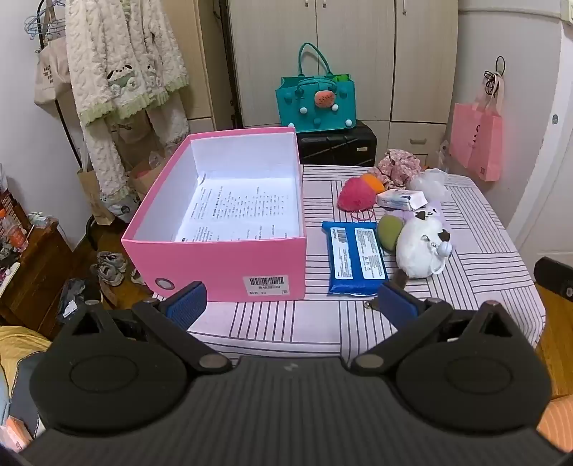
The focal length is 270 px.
How far away does point (467,26) sit from the point where this was shot? Use inches. Digits only. -> 30.0
depth check: point (140,329) beyond point (350,293)? -> nope
Could you work out the distance between point (314,209) and point (412,71)? Use inches. Digits only. -> 38.8
Tell me the distance from the camera to point (362,227). Use inches. Digits only. -> 15.1
Which is the more distant of point (412,71) and point (492,313)? -> point (412,71)
How far is point (362,227) located from point (467,26)? Use inches. Digits only. -> 47.7
